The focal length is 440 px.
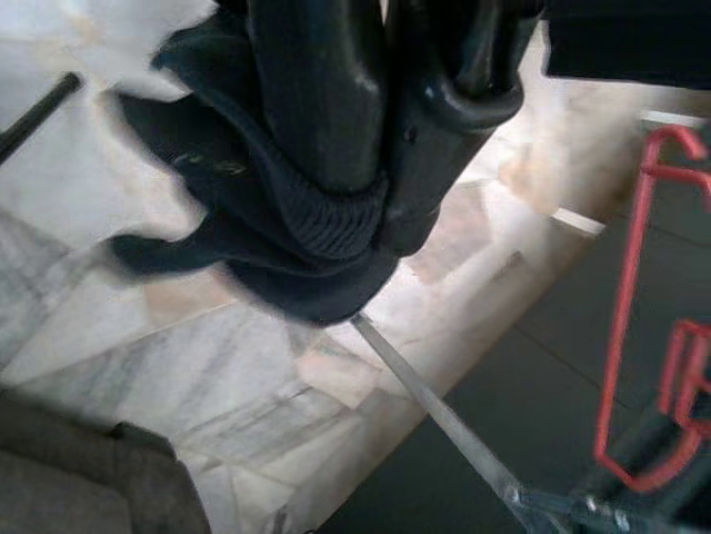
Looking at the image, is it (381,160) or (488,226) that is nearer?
(381,160)

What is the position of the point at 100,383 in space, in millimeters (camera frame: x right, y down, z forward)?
(-470, 208, 803)

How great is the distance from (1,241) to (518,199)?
3.448 feet

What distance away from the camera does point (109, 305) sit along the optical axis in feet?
2.50

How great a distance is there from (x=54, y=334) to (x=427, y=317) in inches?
31.44

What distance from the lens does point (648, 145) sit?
0.33 metres

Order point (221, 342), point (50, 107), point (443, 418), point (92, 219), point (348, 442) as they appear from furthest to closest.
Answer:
point (348, 442), point (221, 342), point (92, 219), point (50, 107), point (443, 418)

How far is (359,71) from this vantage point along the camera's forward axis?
2.78 inches

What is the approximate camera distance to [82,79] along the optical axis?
633 millimetres

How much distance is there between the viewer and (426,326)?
1146 mm

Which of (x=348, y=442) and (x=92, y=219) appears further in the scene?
(x=348, y=442)

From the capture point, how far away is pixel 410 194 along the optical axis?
0.07 meters

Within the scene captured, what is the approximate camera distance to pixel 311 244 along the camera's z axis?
0.07 meters

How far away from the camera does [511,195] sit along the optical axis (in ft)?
3.57

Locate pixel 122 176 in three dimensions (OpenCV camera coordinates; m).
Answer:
(-0.374, -0.151, 0.703)

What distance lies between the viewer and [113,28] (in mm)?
629

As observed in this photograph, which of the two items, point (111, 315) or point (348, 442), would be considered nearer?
point (111, 315)

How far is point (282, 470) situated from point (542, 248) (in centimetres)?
91.1

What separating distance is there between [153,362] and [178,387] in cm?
8.0

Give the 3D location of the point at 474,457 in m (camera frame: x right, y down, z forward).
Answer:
(0.105, 0.164, 0.383)

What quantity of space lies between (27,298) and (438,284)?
838 millimetres

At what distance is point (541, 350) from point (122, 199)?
836 mm

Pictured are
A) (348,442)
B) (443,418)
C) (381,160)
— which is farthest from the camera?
(348,442)
